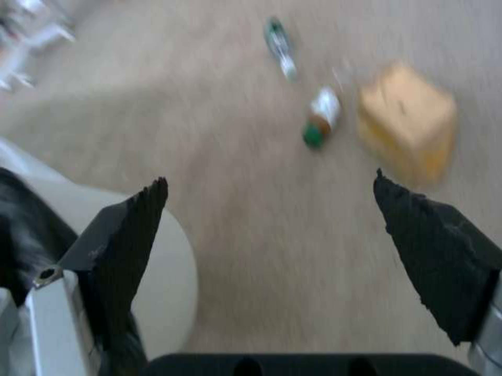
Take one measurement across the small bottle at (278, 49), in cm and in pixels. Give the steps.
Physical span ≈ 5.1 cm
Edges: (272, 52), (290, 44)
Apparent span = √((290 − 272)² + (52 − 44)²) = 20 px
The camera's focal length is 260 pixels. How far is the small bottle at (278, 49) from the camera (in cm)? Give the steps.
Depth = focal length × physical span / apparent span = 260 × 5.1 / 20 = 66.3 cm
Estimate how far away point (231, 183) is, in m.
0.613
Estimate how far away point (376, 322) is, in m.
0.379
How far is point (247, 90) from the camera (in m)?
0.743
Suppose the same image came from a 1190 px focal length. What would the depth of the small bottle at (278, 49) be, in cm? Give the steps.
Depth = focal length × physical span / apparent span = 1190 × 5.1 / 20 = 303.4 cm
